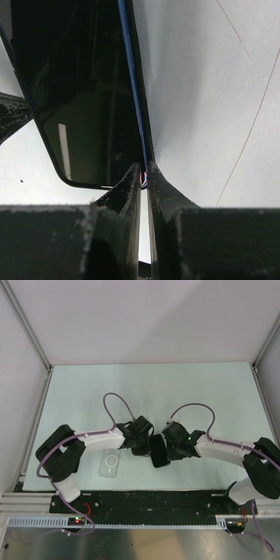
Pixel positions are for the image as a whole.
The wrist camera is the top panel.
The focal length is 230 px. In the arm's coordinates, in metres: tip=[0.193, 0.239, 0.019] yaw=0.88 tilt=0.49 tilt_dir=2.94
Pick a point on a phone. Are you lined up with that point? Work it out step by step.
Phone: at (85, 87)
Spot straight below the gripper: (144, 157)
Error right in the picture: about -0.035 m
Error up in the picture: about 0.049 m
Picture right, in the arm's axes = (cos(yaw), sin(yaw)) = (cos(0.88), sin(0.88)) = (0.637, 0.771)
Picture up, in the arm's axes = (-sin(yaw), cos(yaw)) = (-0.771, 0.637)
Move = error right * picture right + error up * picture up = -0.035 * (0.637, 0.771) + 0.049 * (-0.771, 0.637) = (-0.060, 0.004) m
Goal = tip + move = (0.193, 0.239) + (-0.060, 0.004) = (0.133, 0.243) m
Length of the move = sqrt((-0.060)^2 + 0.004^2) = 0.060 m
Lined up (within 0.02 m)? 0.060 >= 0.02, so no
